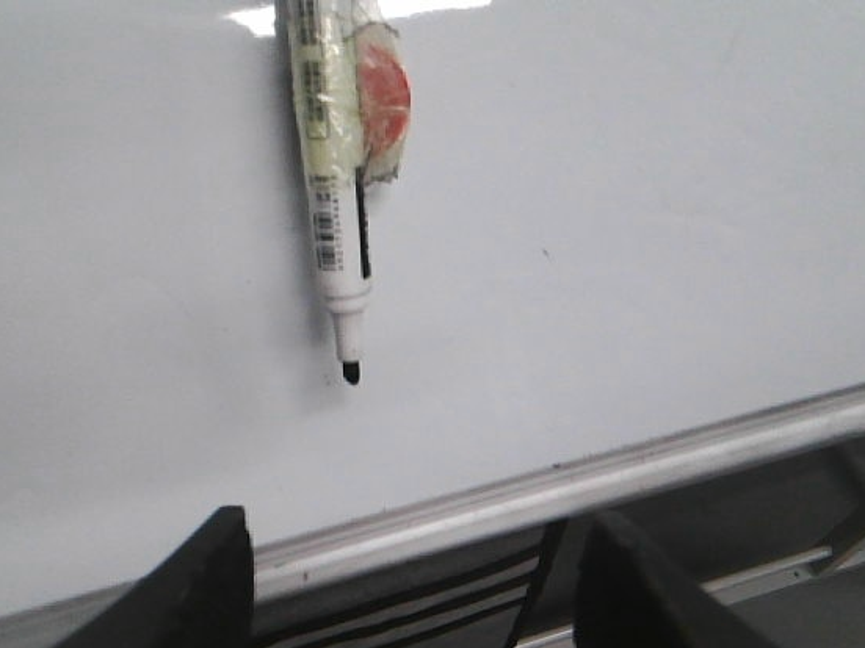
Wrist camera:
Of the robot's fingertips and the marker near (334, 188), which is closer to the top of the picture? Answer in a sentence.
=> The marker near (334, 188) is nearer the top of the picture than the robot's fingertips.
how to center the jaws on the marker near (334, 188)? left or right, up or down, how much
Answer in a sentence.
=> Along its own axes, the gripper should go toward the marker near (334, 188) by 19mm to the left and 41mm up.
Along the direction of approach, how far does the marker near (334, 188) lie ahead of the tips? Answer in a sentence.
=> For the fingertips to be even with the marker near (334, 188), the arm must advance 93mm.
